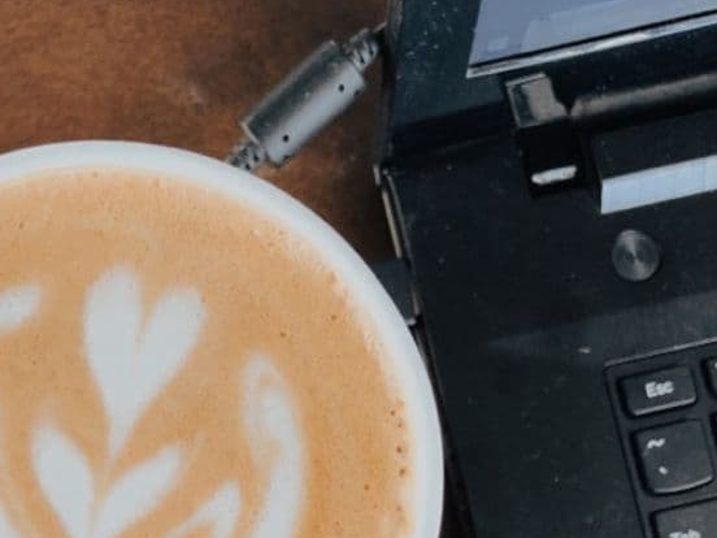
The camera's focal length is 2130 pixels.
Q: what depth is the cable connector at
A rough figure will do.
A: 40cm
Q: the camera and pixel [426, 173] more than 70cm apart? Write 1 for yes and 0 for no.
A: 0
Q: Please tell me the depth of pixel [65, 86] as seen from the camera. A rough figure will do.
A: 41cm
